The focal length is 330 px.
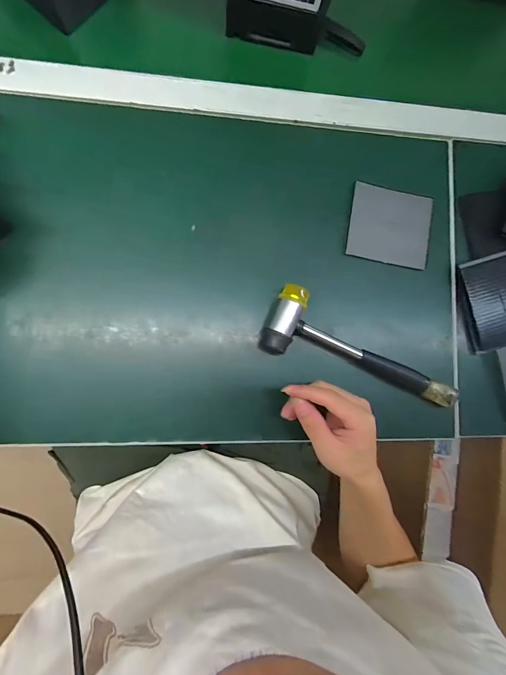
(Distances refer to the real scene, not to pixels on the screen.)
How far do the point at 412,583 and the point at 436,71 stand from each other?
78.8 centimetres

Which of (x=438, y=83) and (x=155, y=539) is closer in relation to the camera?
(x=155, y=539)

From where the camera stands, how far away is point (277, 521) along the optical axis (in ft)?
1.643

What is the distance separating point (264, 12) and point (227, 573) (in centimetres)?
66.6

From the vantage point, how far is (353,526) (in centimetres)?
42.0

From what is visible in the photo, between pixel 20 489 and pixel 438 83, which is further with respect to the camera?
pixel 20 489

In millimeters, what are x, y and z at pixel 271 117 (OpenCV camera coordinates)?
(23, -278, 413)

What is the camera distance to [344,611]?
1.076ft

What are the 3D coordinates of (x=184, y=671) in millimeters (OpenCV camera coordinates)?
(-50, 243, 238)

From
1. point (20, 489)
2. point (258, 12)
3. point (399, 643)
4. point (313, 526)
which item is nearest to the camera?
point (399, 643)

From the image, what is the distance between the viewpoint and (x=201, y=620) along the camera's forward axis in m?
0.288

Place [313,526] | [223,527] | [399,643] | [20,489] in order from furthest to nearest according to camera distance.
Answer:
[20,489], [313,526], [223,527], [399,643]

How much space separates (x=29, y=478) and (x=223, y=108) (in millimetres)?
1185

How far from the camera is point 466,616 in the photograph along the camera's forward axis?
323 millimetres

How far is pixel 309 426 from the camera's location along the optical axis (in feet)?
1.095

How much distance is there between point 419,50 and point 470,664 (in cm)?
82.5

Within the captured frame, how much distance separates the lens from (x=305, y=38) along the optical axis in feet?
1.331

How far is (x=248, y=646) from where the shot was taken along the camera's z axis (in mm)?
262

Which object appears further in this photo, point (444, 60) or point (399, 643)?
point (444, 60)

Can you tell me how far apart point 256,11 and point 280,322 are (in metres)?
0.366

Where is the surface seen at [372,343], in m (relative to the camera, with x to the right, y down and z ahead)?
(0.152, 0.007, 0.414)

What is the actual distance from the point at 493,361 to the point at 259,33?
0.498 meters

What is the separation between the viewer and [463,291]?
1.346 feet
